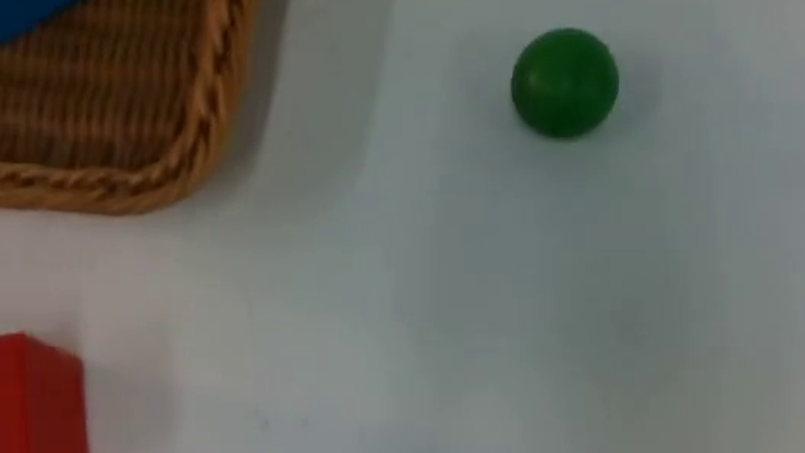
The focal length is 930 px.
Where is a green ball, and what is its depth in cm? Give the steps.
Pixel: (564, 83)
Opposite edges: (564, 28), (564, 138)
Apparent size = 138 - 28 = 110 px
Real size: about 4.4 cm
Distance = focal length * real size / apparent size = 930 * 4.4 / 110 = 37.2 cm
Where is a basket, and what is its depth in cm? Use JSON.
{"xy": [124, 115], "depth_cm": 39.2}
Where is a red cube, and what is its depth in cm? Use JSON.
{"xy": [38, 408], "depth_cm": 33.5}
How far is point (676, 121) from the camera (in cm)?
40.6
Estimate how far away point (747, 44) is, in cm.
41.6
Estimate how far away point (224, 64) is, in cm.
34.9
